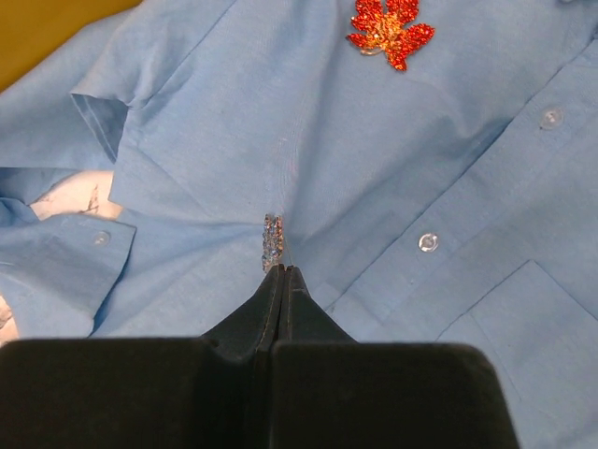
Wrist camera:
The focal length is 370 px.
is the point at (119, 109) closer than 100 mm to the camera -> No
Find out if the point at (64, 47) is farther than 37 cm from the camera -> No
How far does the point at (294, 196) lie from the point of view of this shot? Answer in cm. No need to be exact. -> 21 cm
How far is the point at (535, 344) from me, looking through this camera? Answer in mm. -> 206 mm
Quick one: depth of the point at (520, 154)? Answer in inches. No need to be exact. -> 8 in
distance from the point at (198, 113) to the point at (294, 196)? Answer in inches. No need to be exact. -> 3 in
